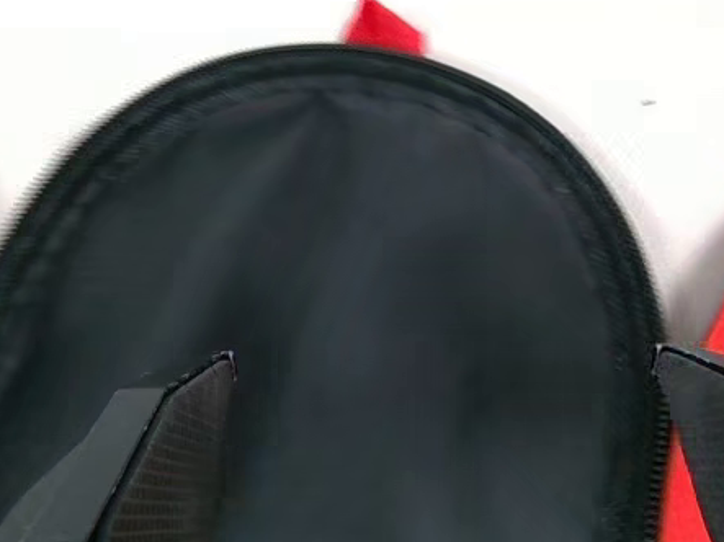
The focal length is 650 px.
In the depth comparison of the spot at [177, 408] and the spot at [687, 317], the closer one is the spot at [177, 408].
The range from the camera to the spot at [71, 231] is 183 millimeters.
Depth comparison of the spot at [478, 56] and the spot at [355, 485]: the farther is the spot at [478, 56].
